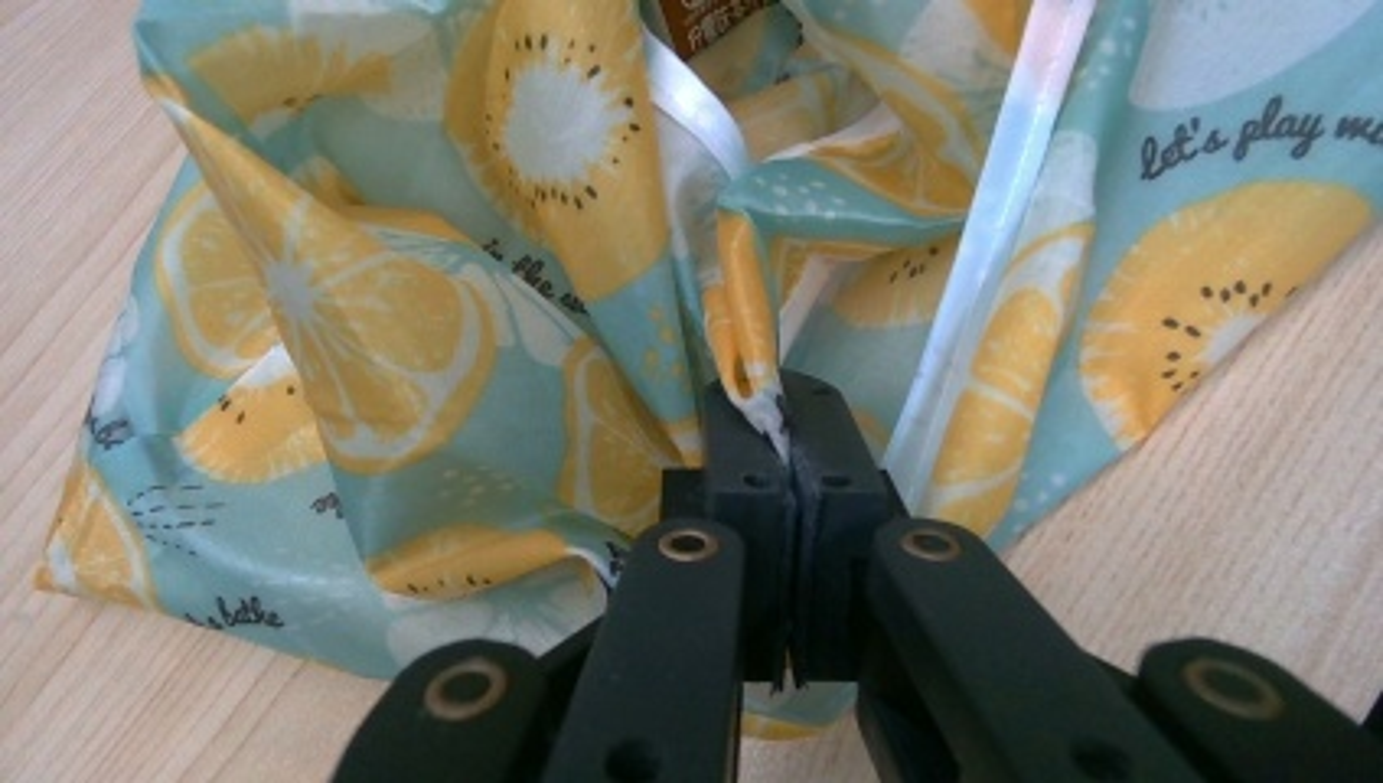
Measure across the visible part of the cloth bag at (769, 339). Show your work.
Physical size ~ 22.2 cm
Endpoints: (112, 339), (1241, 339)
Size in pixels = 1241 - 112 = 1129 px
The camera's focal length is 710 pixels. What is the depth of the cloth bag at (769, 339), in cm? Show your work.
Distance = focal length * physical size / size in pixels = 710 * 22.2 / 1129 = 14.0 cm
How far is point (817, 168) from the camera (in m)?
0.103
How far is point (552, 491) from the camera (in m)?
0.101
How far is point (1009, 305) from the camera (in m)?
0.098
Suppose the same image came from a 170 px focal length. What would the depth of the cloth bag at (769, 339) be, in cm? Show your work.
Distance = focal length * physical size / size in pixels = 170 * 22.2 / 1129 = 3.3 cm
